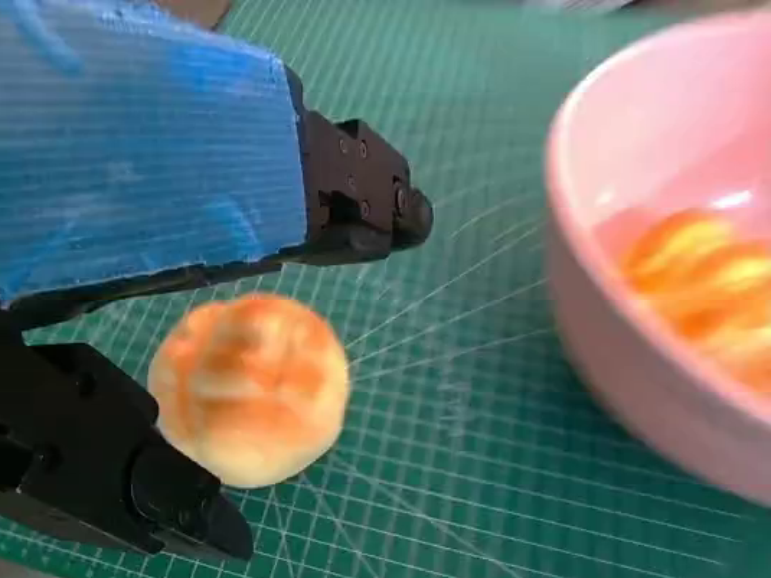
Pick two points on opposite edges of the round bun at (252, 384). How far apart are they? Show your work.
Actual size ≈ 7.8 cm
Edge pixels: (173, 327), (334, 445)
Size in pixels = √((334 - 173)² + (445 - 327)²) = 200 px
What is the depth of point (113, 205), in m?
0.06
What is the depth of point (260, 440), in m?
0.20
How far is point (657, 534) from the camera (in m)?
0.21
